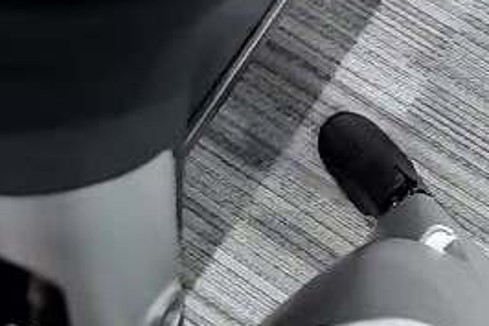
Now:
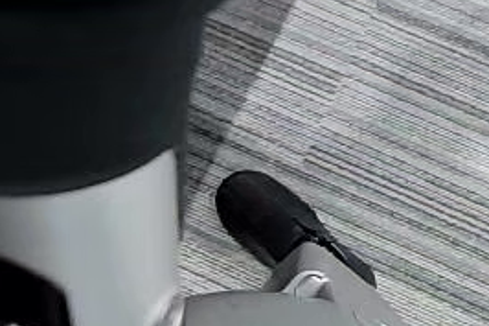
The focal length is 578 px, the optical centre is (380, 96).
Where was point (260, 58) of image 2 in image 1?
[374, 2]
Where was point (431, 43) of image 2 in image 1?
out of view
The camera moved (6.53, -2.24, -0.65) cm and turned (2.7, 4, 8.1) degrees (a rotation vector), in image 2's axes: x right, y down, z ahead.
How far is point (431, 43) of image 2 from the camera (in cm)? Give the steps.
Match in image 1: out of view, so can't triangulate
Depth ~ 60.7 cm
